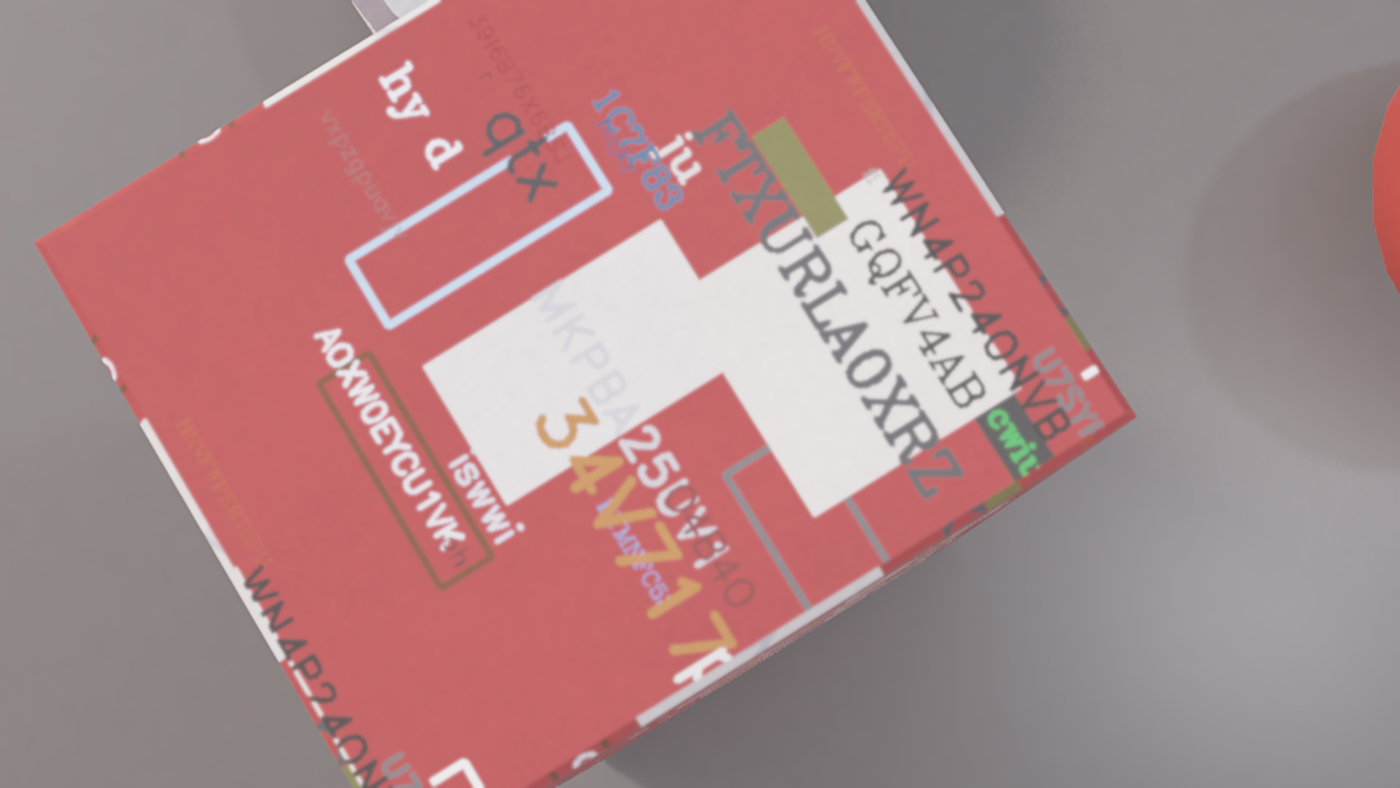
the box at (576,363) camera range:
179mm.
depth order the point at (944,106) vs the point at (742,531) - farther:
The point at (944,106).
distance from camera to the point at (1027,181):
370mm.
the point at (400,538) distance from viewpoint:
178mm.
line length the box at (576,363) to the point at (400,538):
21mm.
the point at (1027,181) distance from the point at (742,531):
206mm.
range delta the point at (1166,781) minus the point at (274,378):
177mm.
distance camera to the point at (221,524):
179mm.
